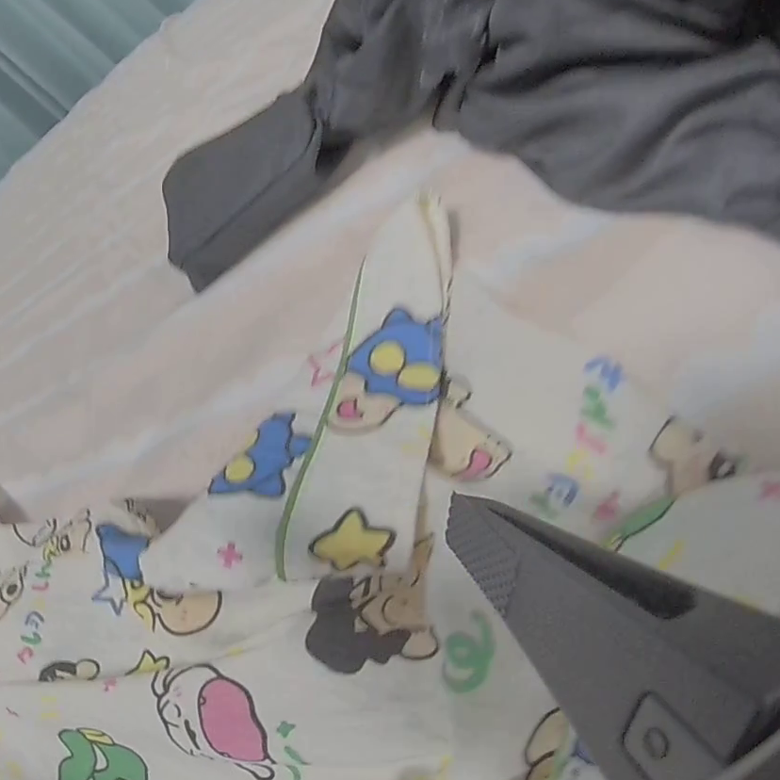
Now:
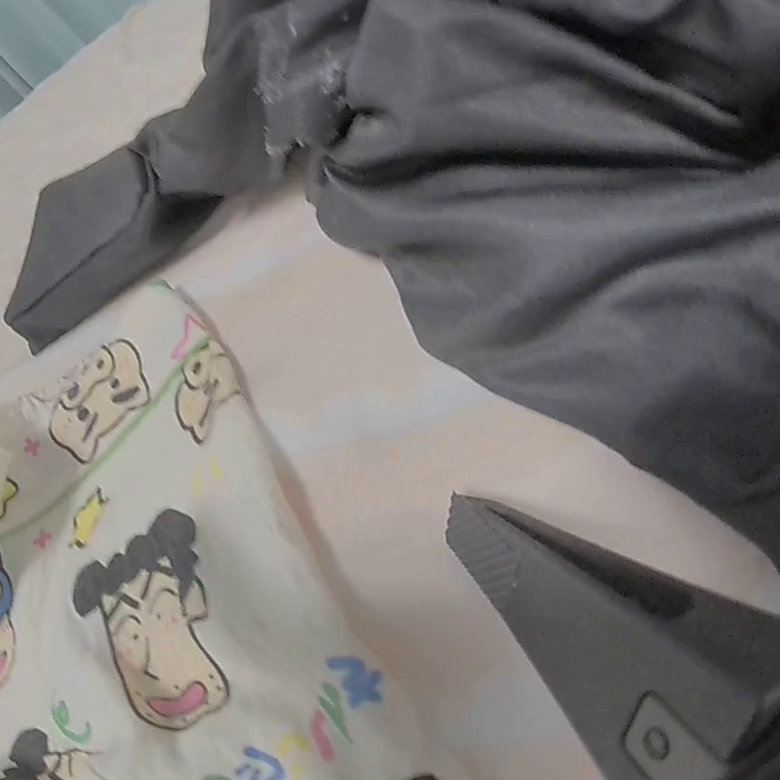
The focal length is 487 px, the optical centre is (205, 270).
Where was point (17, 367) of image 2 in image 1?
[177, 311]
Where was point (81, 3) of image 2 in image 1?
[104, 21]
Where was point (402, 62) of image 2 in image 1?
[532, 8]
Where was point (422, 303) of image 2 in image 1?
[555, 165]
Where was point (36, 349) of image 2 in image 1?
[199, 287]
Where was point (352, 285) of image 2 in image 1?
[492, 175]
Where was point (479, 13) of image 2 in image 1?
out of view
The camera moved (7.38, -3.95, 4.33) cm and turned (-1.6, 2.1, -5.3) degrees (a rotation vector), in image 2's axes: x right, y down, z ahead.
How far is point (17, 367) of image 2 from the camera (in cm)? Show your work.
Same point in image 1: (177, 311)
Lens distortion: too large to triangulate
Depth ~ 25.8 cm
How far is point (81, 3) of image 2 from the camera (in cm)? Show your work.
Same point in image 1: (104, 21)
Lens distortion: too large to triangulate
Depth ~ 115.3 cm
